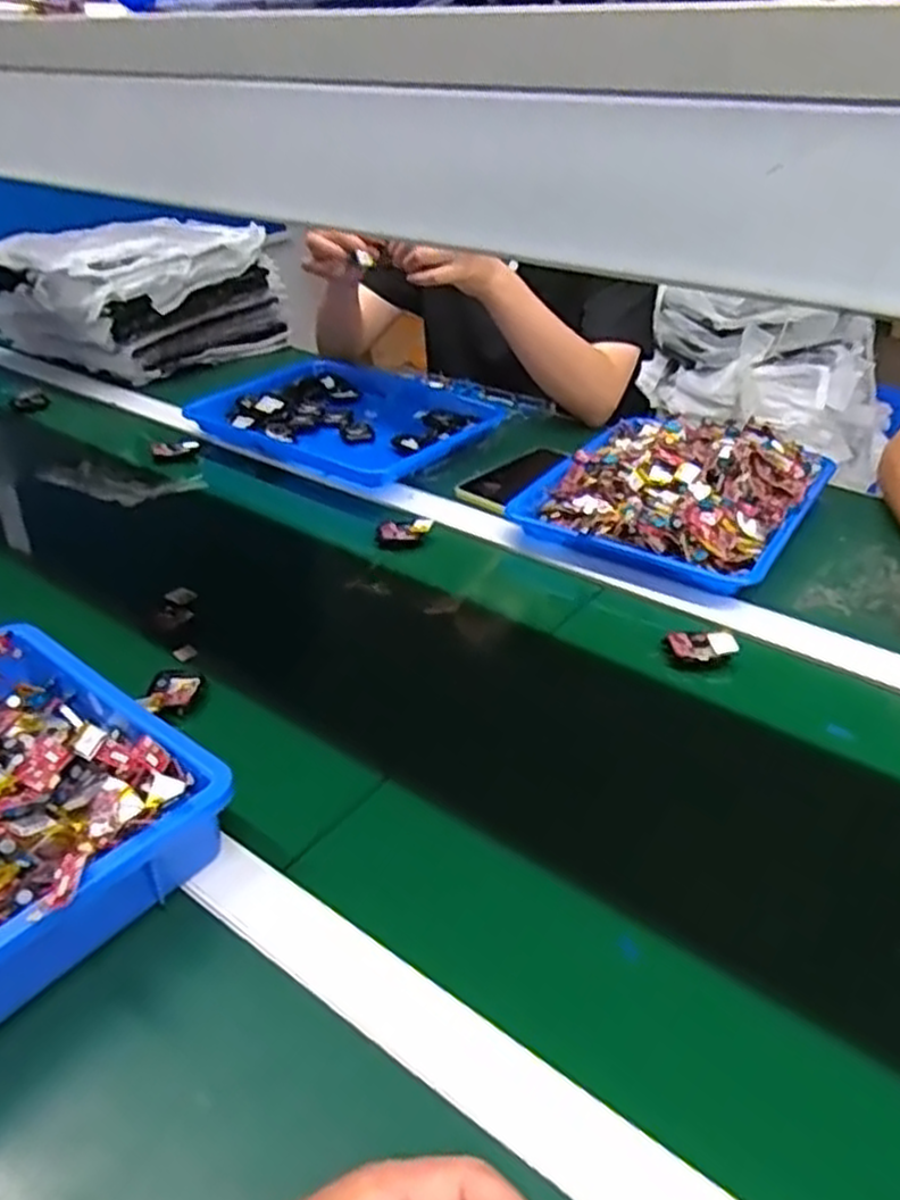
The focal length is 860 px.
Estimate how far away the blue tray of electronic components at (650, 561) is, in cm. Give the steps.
Edge pixels: (506, 517), (835, 467)
True size ≈ 33.6 cm
Apparent size = √((835 − 506)² + (517 − 467)²) = 333 px
Distance = focal length × true size ÷ apparent size = 860 × 33.6 ÷ 333 = 86.8 cm
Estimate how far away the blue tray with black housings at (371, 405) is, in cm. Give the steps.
Edge pixels: (184, 407), (505, 418)
True size ≈ 39.8 cm
Apparent size = √((505 − 184)² + (418 − 407)²) = 321 px
Distance = focal length × true size ÷ apparent size = 860 × 39.8 ÷ 321 = 106.6 cm
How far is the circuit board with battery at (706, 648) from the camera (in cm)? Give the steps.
Edge pixels: (666, 649), (739, 647)
True size ≈ 5.7 cm
Apparent size = √((739 − 666)² + (649 − 647)²) = 73 px
Distance = focal length × true size ÷ apparent size = 860 × 5.7 ÷ 73 = 67.2 cm
